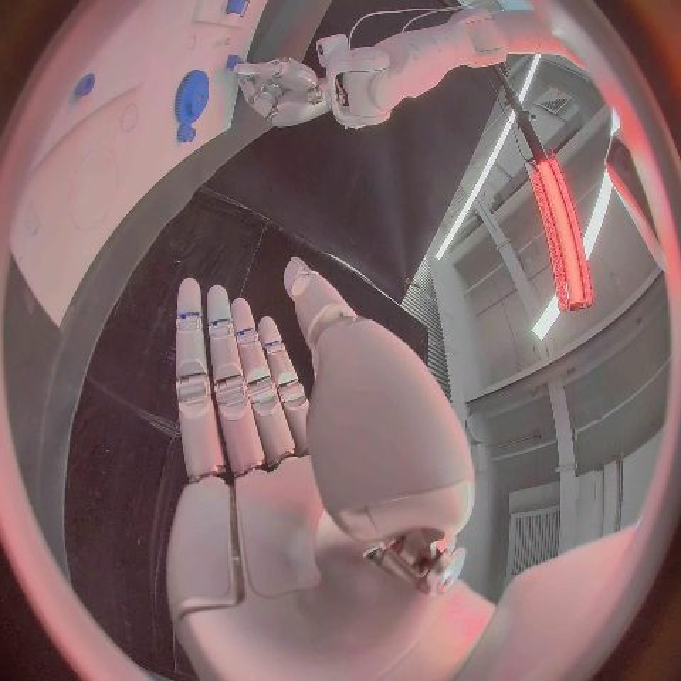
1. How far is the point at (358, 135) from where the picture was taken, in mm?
771 mm.
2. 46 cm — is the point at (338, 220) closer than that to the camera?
Nope.
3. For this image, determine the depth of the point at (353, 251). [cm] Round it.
109 cm.
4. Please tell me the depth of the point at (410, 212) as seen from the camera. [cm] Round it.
104 cm.
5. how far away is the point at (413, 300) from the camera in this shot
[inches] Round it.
58 in.
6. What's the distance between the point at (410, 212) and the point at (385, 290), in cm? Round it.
45 cm.
